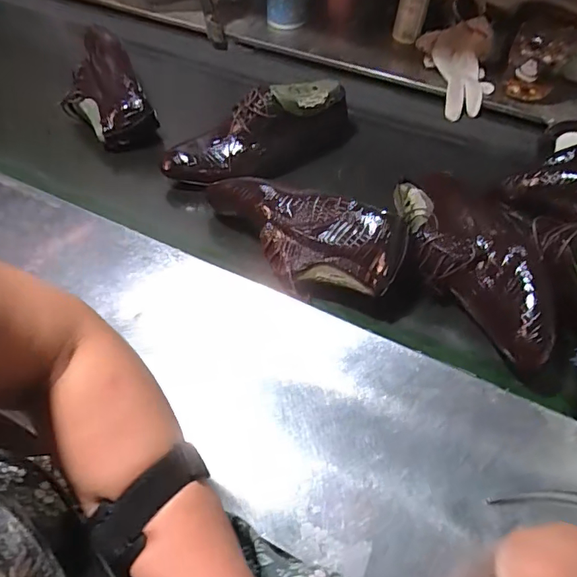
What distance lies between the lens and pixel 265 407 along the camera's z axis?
47.2cm

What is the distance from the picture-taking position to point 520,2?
2.633 ft

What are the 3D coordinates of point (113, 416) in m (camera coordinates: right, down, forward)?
(-0.100, 0.073, 0.277)

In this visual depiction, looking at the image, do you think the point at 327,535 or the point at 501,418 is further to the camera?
the point at 501,418

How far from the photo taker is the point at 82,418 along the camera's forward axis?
0.884 ft

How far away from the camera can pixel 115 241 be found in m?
0.575

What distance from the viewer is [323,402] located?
18.71 inches

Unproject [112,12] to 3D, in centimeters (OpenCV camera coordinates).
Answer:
(-35.5, -55.7, 97.1)

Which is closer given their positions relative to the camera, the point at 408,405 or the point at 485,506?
the point at 485,506

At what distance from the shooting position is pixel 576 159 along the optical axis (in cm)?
59.9

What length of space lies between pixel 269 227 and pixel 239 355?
15.8cm

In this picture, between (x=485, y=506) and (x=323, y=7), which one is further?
(x=323, y=7)

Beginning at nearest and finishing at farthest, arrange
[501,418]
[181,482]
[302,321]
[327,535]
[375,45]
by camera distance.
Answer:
[181,482] → [327,535] → [501,418] → [302,321] → [375,45]

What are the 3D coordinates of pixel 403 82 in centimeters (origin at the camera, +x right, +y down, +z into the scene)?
(19.3, -34.4, 80.6)

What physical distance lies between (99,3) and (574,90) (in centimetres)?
91.1

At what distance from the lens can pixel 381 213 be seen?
1.702ft

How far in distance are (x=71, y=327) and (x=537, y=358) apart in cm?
41.1

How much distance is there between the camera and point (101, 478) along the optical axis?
27.2 centimetres

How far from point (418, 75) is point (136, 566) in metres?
0.823

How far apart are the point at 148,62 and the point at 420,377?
2.416ft

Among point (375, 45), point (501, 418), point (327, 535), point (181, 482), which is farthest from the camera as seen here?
point (375, 45)

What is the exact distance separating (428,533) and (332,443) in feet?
0.357

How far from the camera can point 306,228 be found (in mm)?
544
